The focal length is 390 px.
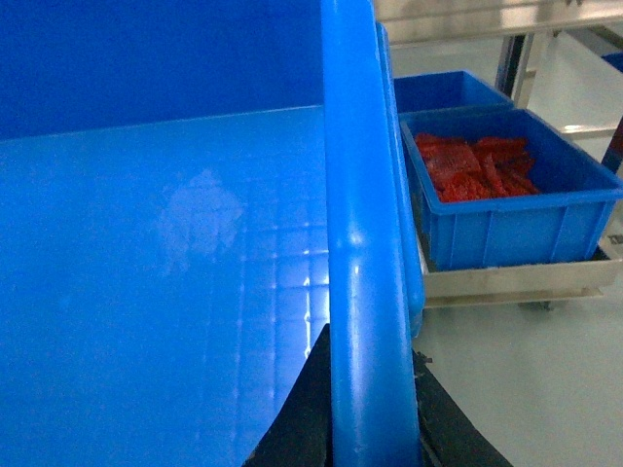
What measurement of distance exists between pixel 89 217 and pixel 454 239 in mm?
652

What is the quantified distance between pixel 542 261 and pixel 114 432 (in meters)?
0.837

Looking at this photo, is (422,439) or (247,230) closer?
(422,439)

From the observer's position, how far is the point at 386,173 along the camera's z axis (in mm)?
90

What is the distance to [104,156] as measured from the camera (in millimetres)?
308

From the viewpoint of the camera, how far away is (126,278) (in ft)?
0.873

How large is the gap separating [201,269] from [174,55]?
147mm

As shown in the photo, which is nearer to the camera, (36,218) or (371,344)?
(371,344)

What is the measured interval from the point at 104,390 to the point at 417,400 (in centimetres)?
23.4

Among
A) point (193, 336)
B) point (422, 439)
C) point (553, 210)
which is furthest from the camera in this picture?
point (553, 210)

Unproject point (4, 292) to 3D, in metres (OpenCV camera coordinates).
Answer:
(-0.218, 0.036, 0.269)

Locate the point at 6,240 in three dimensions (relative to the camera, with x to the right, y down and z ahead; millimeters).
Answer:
(-235, 0, 291)

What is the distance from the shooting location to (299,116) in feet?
0.997

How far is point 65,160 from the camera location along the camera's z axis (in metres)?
0.315

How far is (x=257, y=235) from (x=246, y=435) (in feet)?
0.407

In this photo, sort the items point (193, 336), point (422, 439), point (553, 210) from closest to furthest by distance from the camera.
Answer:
point (422, 439), point (193, 336), point (553, 210)

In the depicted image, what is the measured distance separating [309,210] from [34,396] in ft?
0.701

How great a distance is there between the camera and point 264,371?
0.771ft

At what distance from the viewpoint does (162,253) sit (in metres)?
0.269

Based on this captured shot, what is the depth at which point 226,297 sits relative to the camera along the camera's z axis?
25.1 centimetres

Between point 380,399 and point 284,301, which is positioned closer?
point 380,399

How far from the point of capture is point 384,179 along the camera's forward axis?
0.294 ft

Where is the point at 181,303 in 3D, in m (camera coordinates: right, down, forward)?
(-0.088, 0.040, 0.251)
